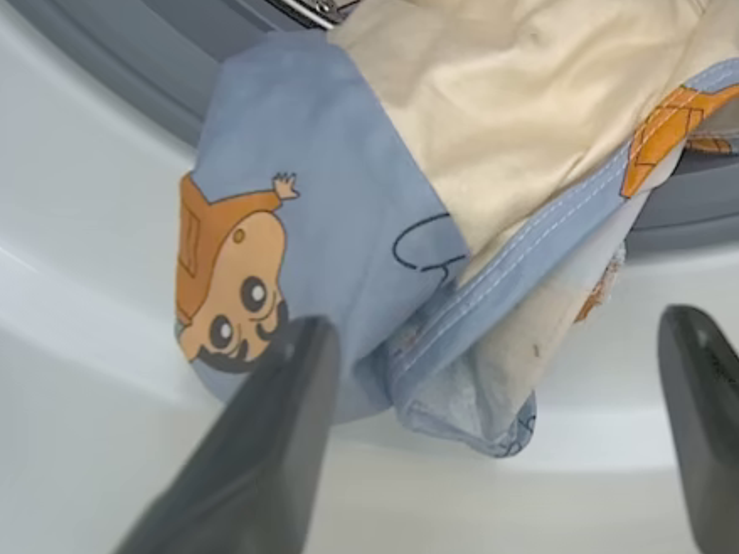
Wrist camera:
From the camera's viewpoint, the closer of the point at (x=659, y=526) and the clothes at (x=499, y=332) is the clothes at (x=499, y=332).
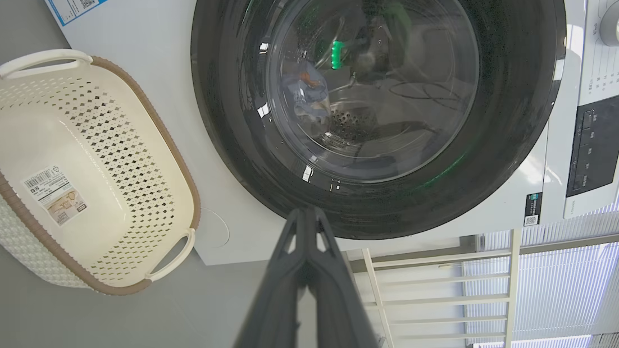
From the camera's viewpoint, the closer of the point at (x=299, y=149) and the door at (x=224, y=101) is the door at (x=224, y=101).
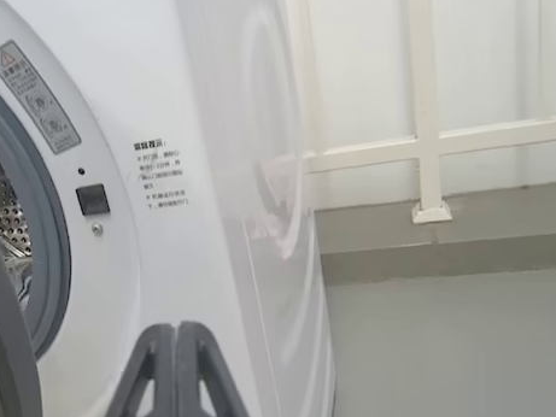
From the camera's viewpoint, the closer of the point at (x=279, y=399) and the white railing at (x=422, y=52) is the point at (x=279, y=399).
